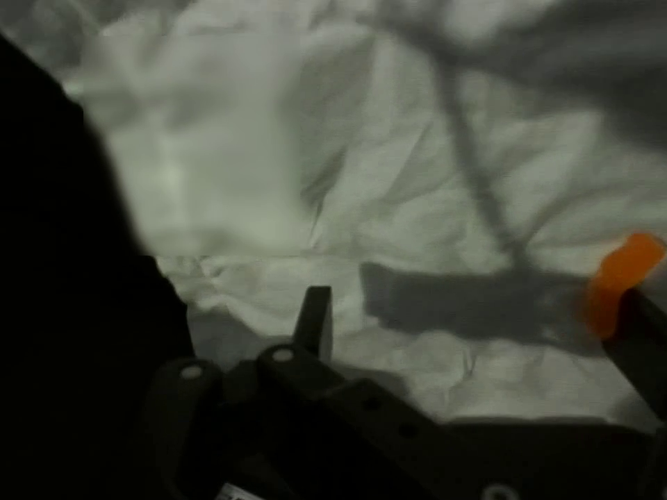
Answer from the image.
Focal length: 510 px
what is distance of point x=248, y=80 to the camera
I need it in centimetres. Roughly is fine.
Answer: Roughly 13 centimetres
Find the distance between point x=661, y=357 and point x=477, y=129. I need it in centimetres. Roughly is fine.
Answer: Roughly 7 centimetres
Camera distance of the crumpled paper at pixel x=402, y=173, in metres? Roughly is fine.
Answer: Roughly 0.14 metres
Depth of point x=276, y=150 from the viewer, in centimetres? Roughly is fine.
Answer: Roughly 15 centimetres
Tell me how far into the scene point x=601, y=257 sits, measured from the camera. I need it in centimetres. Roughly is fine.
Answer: Roughly 14 centimetres
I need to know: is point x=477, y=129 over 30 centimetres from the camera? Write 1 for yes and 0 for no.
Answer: 0
